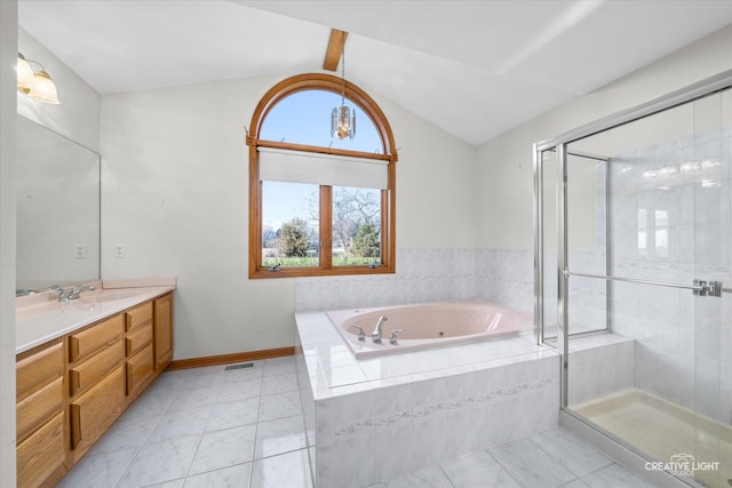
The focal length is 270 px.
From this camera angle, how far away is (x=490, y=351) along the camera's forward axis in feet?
5.64

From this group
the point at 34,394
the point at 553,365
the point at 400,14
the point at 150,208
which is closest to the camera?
the point at 34,394

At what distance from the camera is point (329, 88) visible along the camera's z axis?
2902 millimetres

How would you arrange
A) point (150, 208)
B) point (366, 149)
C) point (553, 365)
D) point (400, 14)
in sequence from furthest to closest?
point (366, 149) → point (150, 208) → point (553, 365) → point (400, 14)

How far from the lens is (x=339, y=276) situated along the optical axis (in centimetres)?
280

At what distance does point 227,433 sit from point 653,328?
266 cm

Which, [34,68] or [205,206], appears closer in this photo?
[34,68]

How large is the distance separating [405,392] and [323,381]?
409 mm

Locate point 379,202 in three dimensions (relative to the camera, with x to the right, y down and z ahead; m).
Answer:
(0.15, -0.46, 3.08)

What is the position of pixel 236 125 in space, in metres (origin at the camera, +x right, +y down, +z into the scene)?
(-1.22, -1.12, 2.56)

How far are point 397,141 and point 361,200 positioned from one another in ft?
2.52

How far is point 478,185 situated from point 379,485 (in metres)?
2.96

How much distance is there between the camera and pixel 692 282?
1.35m

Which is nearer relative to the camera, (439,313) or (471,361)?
(471,361)

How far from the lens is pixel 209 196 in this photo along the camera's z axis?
2.49 m

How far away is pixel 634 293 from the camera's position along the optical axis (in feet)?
5.72

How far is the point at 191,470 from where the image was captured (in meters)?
1.37

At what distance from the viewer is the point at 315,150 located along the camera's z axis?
2.77m

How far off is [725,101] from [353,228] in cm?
252

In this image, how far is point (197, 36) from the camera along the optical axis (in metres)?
1.98

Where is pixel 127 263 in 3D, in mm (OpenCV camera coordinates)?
(-2011, 164, 2305)

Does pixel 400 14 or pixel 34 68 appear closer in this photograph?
pixel 400 14

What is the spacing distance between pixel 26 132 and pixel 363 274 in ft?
8.40
